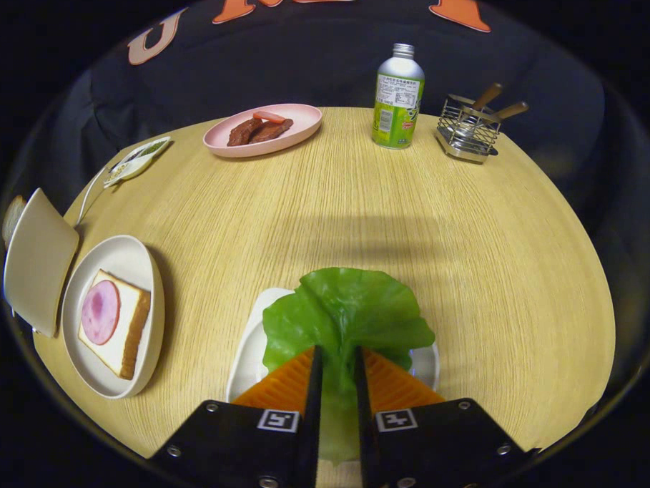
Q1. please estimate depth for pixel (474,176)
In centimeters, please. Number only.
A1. 26

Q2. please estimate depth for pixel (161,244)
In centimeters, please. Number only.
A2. 22

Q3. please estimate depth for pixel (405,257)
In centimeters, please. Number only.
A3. 20

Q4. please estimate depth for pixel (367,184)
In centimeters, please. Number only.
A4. 26

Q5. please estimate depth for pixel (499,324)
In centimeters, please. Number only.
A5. 15

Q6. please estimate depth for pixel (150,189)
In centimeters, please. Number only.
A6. 30

